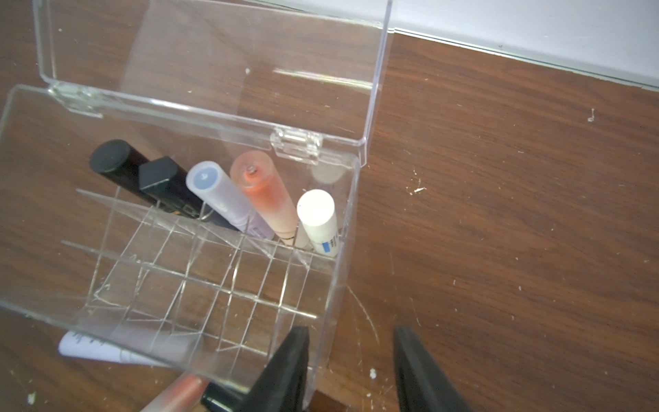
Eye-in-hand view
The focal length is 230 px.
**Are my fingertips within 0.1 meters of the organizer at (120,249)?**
no

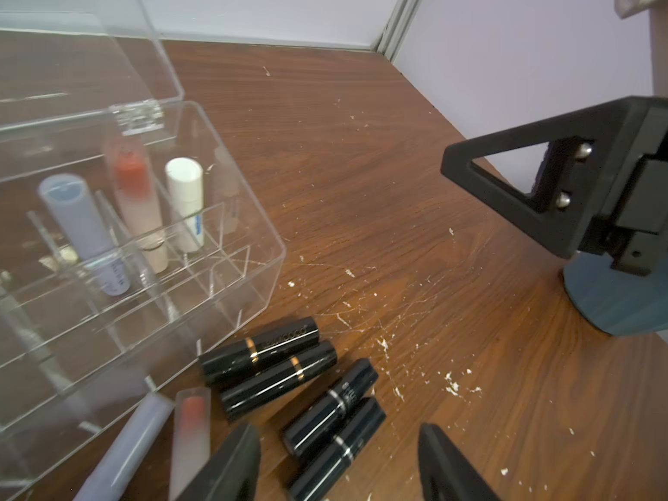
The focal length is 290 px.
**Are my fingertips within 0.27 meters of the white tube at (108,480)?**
yes

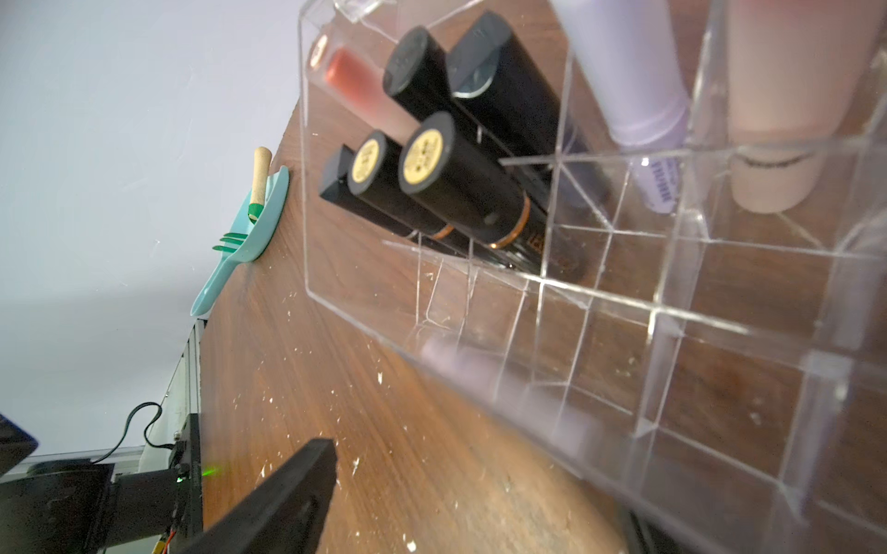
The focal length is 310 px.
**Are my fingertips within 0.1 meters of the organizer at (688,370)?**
yes

